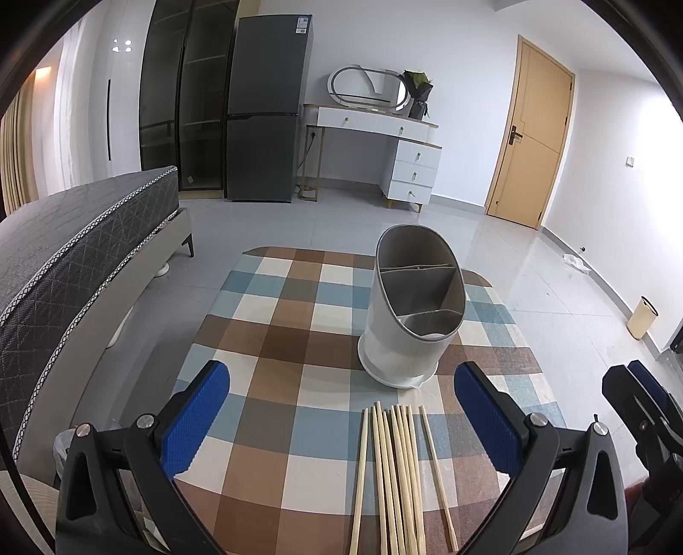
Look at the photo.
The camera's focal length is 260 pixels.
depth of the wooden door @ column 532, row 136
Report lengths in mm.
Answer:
The wooden door @ column 532, row 136 lies at roughly 1823 millimetres from the camera.
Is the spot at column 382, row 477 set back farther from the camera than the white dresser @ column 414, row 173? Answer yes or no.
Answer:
No.
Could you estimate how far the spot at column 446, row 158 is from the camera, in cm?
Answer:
From where the picture was taken, the spot at column 446, row 158 is about 206.4 centimetres away.
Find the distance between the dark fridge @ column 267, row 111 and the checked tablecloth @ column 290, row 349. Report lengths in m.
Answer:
Going straight from the dark fridge @ column 267, row 111 to the checked tablecloth @ column 290, row 349 covers 1.617 metres.
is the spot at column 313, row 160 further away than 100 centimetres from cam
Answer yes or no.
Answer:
Yes.
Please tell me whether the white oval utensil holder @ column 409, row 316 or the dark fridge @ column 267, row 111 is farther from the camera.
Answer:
Measured from the camera, the farther of the white oval utensil holder @ column 409, row 316 and the dark fridge @ column 267, row 111 is the dark fridge.
